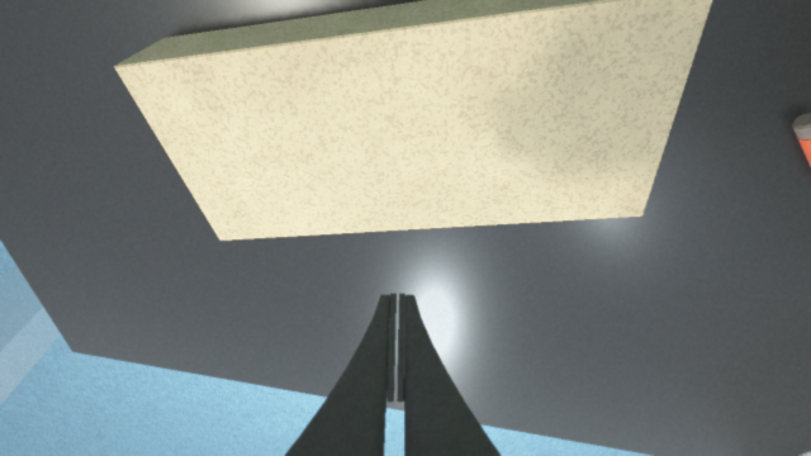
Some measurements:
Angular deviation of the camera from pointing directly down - 42 degrees
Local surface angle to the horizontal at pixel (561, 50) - 0 degrees
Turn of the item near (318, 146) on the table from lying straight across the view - 8 degrees
